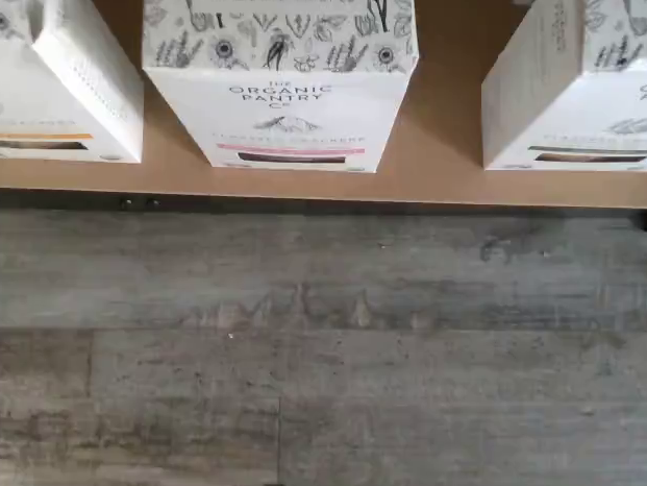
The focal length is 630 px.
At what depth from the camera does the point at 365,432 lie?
49.8cm

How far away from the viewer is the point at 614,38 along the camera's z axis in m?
0.277

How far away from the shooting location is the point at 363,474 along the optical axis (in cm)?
49.3

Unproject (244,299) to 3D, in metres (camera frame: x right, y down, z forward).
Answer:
(-0.065, 0.046, 0.514)

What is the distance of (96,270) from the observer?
51.6cm

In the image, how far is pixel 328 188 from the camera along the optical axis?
18.09 inches

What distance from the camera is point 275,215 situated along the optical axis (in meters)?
0.526

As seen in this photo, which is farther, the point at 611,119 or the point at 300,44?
the point at 611,119

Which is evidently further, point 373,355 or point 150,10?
point 373,355

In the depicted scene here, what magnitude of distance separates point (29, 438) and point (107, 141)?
0.821ft

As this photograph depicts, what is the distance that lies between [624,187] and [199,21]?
33.0cm

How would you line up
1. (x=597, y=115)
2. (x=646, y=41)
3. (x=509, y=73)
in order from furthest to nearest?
(x=509, y=73) > (x=597, y=115) > (x=646, y=41)

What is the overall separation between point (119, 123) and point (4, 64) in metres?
0.106

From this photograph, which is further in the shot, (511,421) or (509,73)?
(511,421)

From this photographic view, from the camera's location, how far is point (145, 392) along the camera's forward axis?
50.1 centimetres

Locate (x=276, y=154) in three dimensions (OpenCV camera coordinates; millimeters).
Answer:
(-30, -57, 410)

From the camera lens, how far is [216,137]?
37.8 cm

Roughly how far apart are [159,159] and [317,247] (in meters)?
0.145

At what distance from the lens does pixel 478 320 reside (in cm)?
51.4

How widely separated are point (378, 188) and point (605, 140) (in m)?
0.154

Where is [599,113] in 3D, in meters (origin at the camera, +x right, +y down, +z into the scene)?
(0.145, -0.068, 0.330)

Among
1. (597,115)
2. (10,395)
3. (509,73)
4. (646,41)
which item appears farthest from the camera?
(10,395)

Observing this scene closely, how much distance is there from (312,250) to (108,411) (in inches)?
8.04
